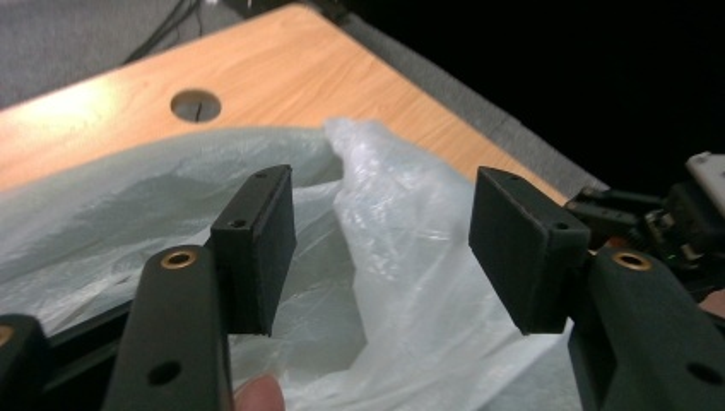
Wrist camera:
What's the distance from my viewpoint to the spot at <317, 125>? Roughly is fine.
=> approximately 0.42m
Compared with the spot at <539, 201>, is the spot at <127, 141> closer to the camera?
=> no
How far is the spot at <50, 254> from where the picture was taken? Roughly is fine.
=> approximately 0.26m
